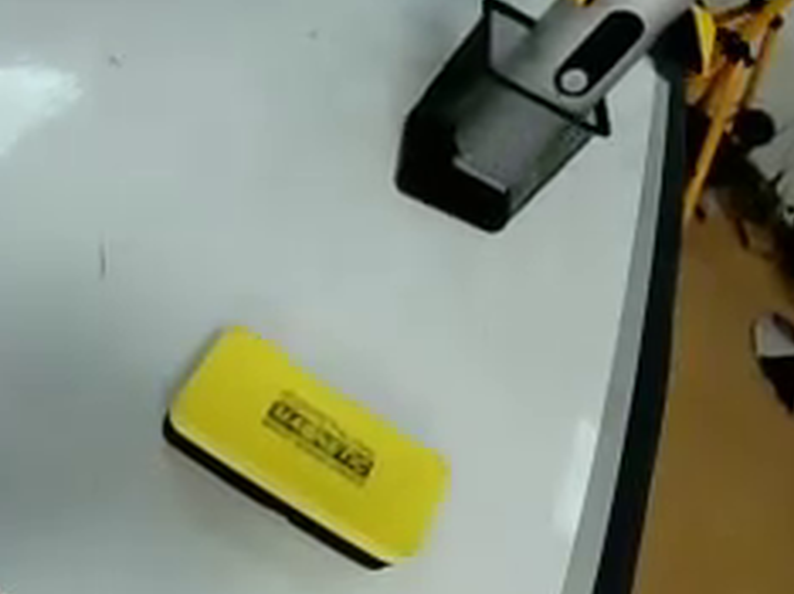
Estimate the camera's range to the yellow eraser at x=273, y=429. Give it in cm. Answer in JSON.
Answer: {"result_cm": 26.4}
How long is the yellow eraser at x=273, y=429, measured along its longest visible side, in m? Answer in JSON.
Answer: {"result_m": 0.108}
